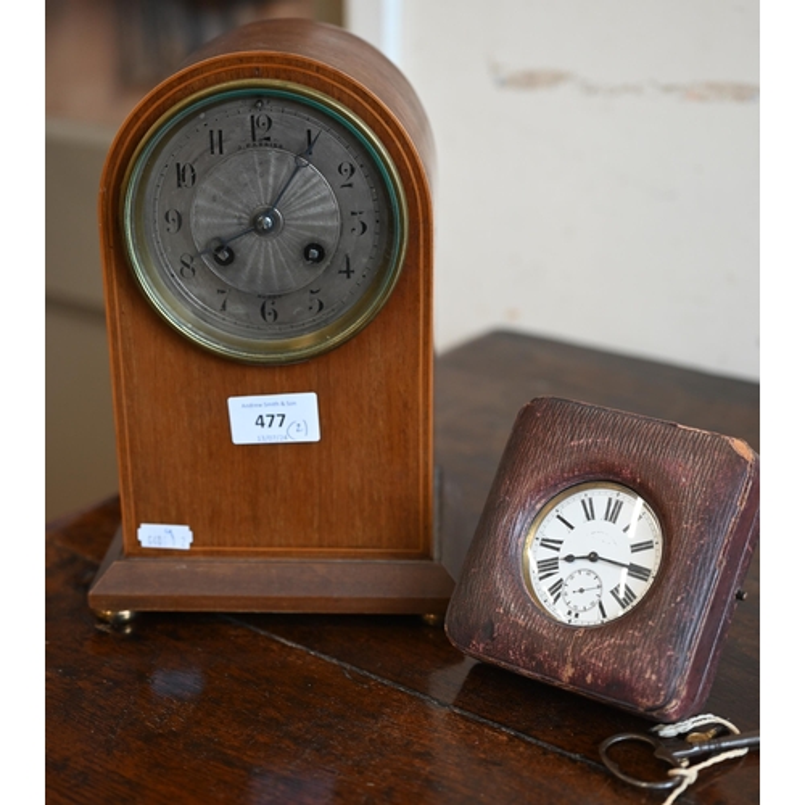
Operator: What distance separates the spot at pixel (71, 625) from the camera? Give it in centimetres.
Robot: Close to 66.5 centimetres.
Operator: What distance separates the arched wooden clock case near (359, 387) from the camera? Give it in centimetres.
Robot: Close to 64.7 centimetres.
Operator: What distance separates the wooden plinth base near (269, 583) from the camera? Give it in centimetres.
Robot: Close to 65.9 centimetres.
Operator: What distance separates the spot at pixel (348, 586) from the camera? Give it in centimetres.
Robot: Close to 65.6 centimetres.
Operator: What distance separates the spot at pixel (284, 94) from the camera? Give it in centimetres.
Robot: Close to 61.1 centimetres.
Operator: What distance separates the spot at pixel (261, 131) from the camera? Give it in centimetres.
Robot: Close to 61.7 centimetres.
